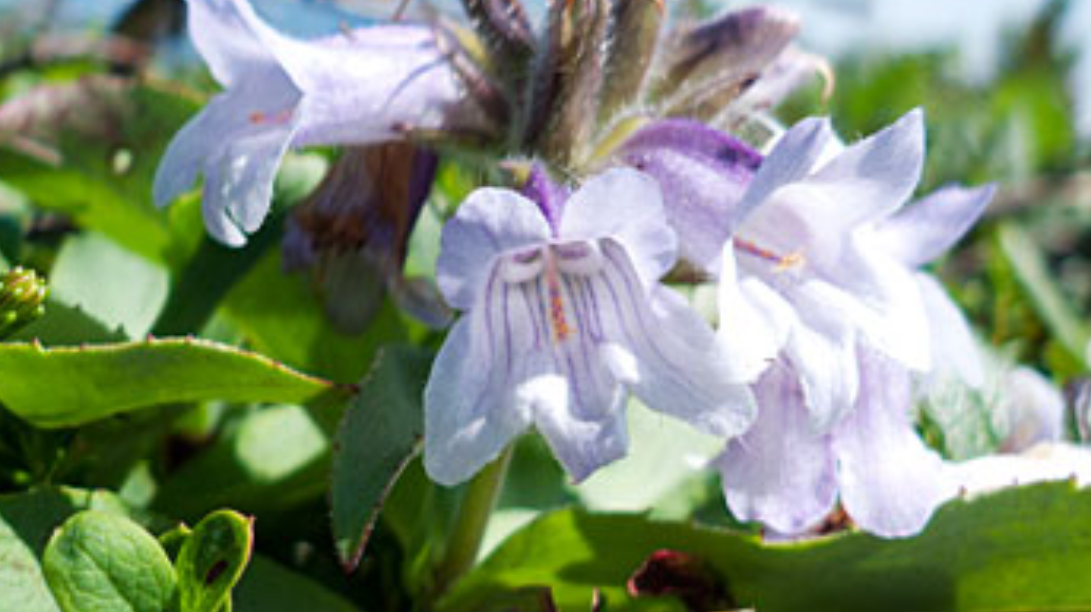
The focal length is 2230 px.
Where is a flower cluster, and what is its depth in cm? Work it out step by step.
Pixel: (613, 226)
Opposite edges: (195, 30), (975, 372)
Apparent size = sqrt((975 - 195)^2 + (372 - 30)^2) = 852 px
Actual size ≈ 9.6 cm
Distance = focal length * actual size / apparent size = 2230 * 9.6 / 852 = 25.1 cm
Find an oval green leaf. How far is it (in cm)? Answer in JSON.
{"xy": [134, 378], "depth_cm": 25.0}
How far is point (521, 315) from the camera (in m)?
0.243
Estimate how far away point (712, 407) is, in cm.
23.3
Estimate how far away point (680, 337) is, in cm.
23.6
